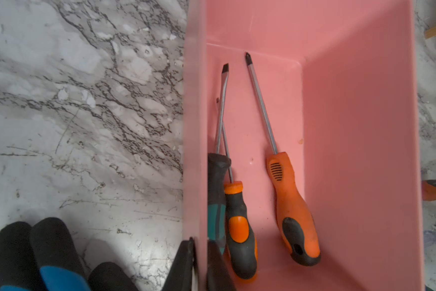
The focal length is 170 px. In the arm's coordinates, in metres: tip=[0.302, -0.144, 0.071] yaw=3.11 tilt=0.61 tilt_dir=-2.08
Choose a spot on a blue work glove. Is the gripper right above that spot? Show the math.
Blue work glove: at (33, 260)
Spot straight below the gripper: (177, 218)
Offset right in the picture ≈ -0.097 m
Offset up in the picture ≈ -0.012 m
Picture right, in the arm's axes = (cos(yaw), sin(yaw)) = (cos(3.11), sin(3.11)) = (-1.000, 0.032)
Picture up, in the arm's axes = (-sin(yaw), cos(yaw)) = (-0.032, -1.000)
Move = offset right × picture right + offset up × picture up = -0.097 × (-1.000, 0.032) + (-0.012) × (-0.032, -1.000) = (0.097, 0.009) m
Goal = tip + move = (0.302, -0.144) + (0.097, 0.009) = (0.399, -0.135) m
Length of the move = √(0.097² + 0.009²) = 0.097 m
Lined up (within 0.02 m)? 0.097 ≥ 0.02, so no
